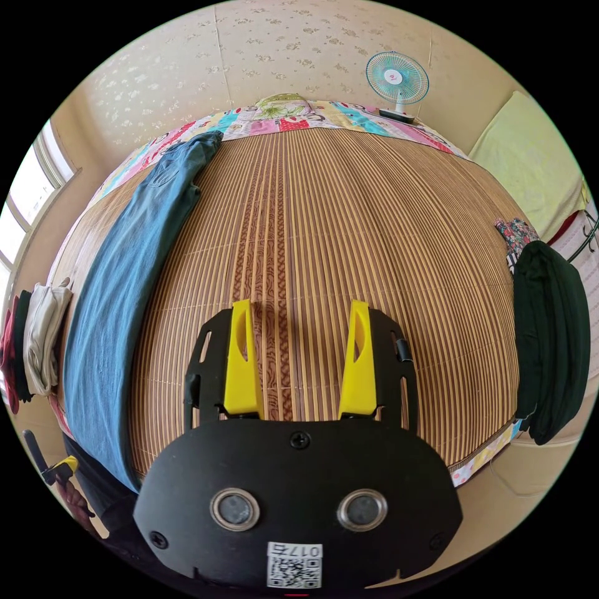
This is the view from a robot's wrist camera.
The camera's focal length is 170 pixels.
Depth-wise, pixel x=327, y=235 exceeds pixel x=311, y=413 by 5 cm.
The estimated depth of pixel x=401, y=219 from the camera is 16 cm.
Depth comparison of pixel x=280, y=241 and pixel x=401, y=433: the farther is pixel x=280, y=241.
Measured point to point, pixel x=401, y=219 and pixel x=280, y=241 are 14 cm apart.
In camera coordinates, pixel x=379, y=214 has a depth of 17 cm.
Pixel x=354, y=390 appears at a camera distance of 6 cm.
